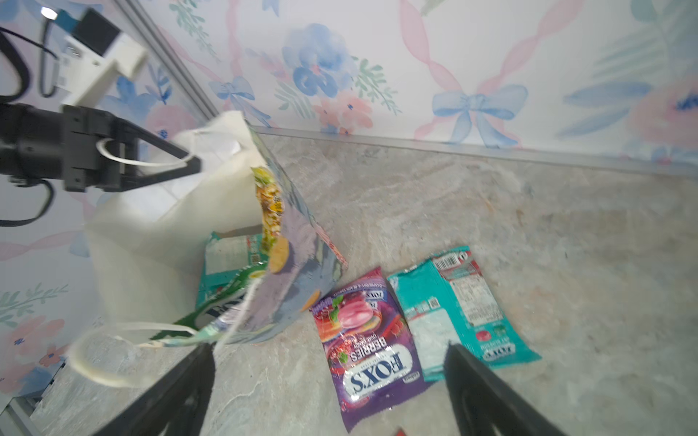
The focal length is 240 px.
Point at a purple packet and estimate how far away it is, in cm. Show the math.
Location: (360, 321)
Edge pixels: (328, 364), (408, 329)
Apparent size = √((408 - 328)² + (364 - 329)²) = 87 px
True size ≈ 12.2 cm
Distance = focal length × true size / apparent size = 240 × 12.2 / 87 = 33.7 cm
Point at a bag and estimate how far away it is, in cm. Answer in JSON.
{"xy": [149, 235], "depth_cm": 28.9}
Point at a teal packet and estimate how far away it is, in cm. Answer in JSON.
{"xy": [452, 311], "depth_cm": 33.5}
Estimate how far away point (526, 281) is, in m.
0.352
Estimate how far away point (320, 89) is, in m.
0.535
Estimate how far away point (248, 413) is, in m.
0.366
